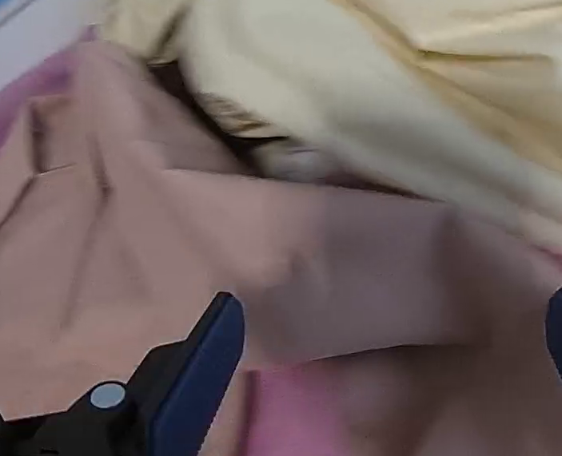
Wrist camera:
(1) ok so the surface at 55,124 and the surface at 5,344, which one is further away from the camera in this shot
Answer in a sentence.
Solution: The surface at 55,124 is farther.
(2) Distance of the surface at 12,119 from the lens? Tell me briefly.
Solution: 0.493 m from the camera.
(3) depth check: the surface at 50,2 vs the surface at 183,432, which is farther
Tell me briefly.
Solution: Looks like the surface at 50,2.
(4) For this image, determine the depth of the surface at 44,307. Tell me briefly.
Solution: Approximately 0.300 m.
(5) Kindly provide the distance between the surface at 5,344 and the surface at 29,131. Tell me briefly.
Solution: Somewhere around 0.200 m.
(6) In the actual world, the surface at 44,307 is how far from the surface at 55,124? Tell me briefly.
Solution: Roughly 0.179 m.
